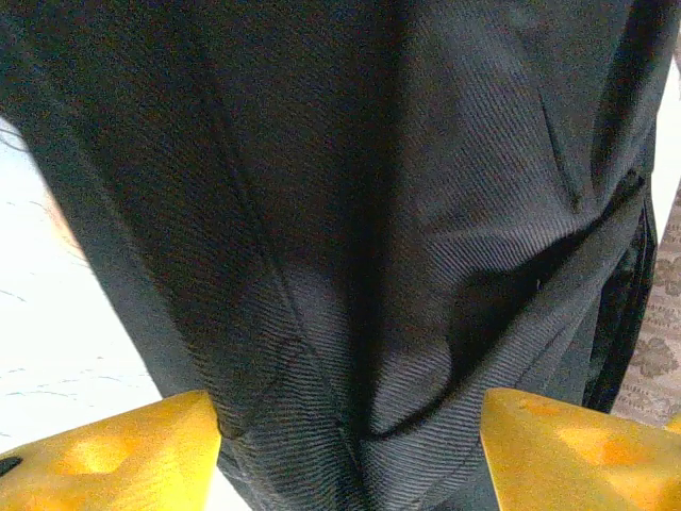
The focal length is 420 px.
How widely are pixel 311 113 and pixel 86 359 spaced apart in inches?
5.39

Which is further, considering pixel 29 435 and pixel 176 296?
pixel 29 435

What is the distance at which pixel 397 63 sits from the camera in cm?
10.3

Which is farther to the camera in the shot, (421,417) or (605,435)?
(421,417)

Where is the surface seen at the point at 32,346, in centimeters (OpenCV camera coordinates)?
(-11.4, 3.3, 15.1)

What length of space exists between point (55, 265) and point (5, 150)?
0.136 ft

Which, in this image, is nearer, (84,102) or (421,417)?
(84,102)

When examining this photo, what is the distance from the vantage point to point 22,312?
0.15 m

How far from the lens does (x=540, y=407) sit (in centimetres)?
7.8

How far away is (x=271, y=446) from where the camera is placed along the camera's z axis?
0.305ft

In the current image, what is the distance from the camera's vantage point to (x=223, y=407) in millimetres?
87

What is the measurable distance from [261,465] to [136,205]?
6.2 cm

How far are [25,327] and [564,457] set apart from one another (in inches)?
6.76

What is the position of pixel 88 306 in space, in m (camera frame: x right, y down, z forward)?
(-0.099, 0.019, 0.160)

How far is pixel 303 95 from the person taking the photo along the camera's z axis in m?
0.10

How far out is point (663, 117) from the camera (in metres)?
0.54

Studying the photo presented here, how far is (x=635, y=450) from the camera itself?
6.6 centimetres
